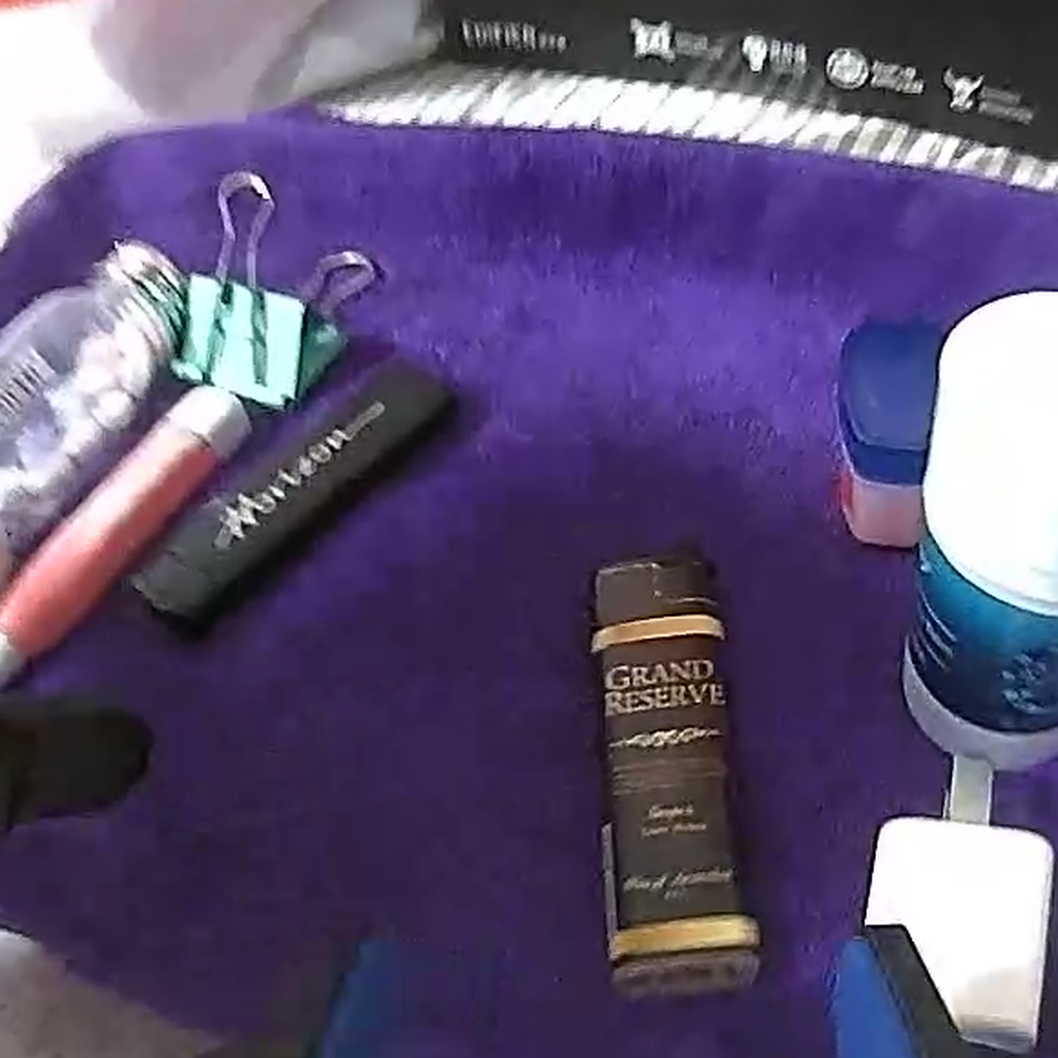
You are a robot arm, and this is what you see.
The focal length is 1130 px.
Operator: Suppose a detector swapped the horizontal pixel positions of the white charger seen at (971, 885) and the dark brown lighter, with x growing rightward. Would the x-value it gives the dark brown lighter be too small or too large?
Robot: Too large
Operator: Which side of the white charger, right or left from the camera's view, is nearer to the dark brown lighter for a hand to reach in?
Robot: Left
